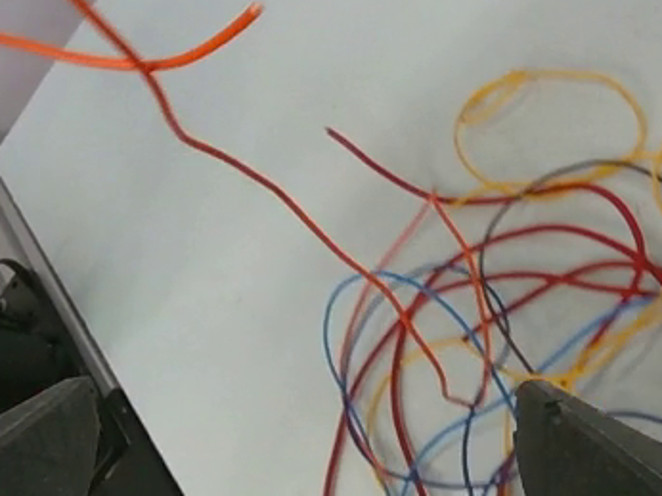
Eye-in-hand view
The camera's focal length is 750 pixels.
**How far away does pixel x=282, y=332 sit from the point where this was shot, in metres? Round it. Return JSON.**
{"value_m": 0.40}

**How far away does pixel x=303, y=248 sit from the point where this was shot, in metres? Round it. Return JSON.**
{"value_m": 0.41}

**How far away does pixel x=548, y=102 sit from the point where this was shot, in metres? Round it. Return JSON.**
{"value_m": 0.35}

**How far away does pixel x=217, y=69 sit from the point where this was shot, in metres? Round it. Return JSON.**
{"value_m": 0.52}

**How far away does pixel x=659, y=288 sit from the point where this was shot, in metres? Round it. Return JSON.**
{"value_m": 0.29}

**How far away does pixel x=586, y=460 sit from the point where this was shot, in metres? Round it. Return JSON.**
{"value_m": 0.11}

